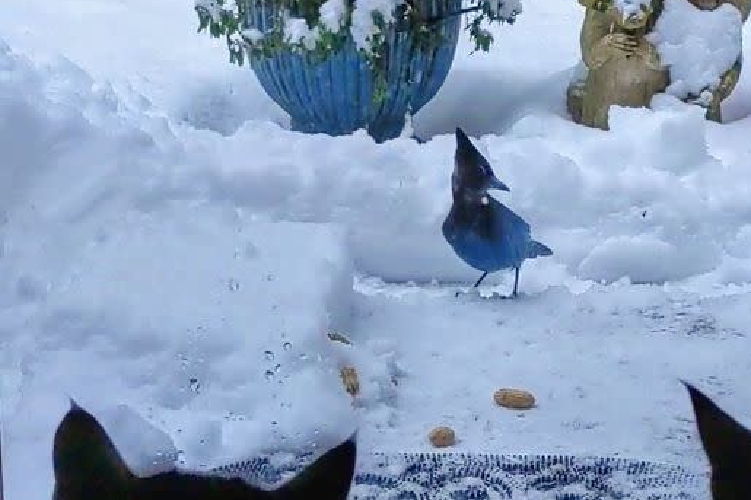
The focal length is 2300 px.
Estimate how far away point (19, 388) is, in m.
2.716
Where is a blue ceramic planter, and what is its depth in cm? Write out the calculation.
Location: (358, 75)
Endpoints: (263, 83), (454, 48)
Size in pixels = √((454 − 263)² + (83 − 48)²) = 194 px
Physical size ≈ 28.9 cm
Depth = focal length × physical size ÷ size in pixels = 2300 × 28.9 ÷ 194 = 342.6 cm
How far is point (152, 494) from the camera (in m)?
2.584
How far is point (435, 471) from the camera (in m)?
2.793
